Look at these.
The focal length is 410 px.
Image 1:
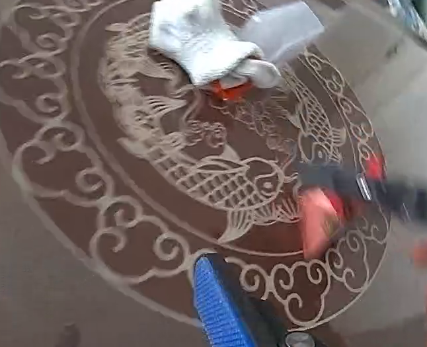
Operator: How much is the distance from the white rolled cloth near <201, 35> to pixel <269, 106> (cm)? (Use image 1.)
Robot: approx. 9.3 cm
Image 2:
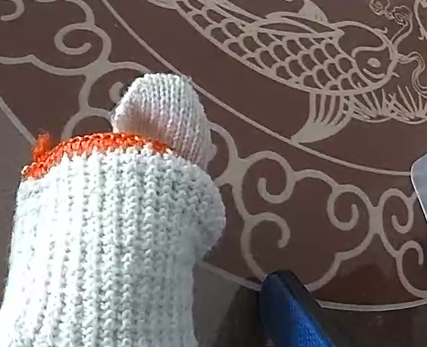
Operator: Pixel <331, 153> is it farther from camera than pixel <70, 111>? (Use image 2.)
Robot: yes
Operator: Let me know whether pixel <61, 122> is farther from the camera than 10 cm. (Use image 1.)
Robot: yes
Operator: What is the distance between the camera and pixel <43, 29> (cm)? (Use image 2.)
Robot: approx. 12.8 cm
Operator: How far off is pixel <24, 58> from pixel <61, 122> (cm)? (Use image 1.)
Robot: approx. 5.2 cm
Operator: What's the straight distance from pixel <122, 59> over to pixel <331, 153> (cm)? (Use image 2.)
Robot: approx. 8.2 cm
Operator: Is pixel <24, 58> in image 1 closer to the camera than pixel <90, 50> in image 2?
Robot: no
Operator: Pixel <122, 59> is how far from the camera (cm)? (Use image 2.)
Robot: approx. 13.3 cm
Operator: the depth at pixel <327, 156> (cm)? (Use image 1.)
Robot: approx. 33.9 cm
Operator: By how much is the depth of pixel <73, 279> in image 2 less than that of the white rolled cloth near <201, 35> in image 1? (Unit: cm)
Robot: 19.1 cm
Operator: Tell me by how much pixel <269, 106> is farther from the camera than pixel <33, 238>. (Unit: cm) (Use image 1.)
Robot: approx. 14.6 cm
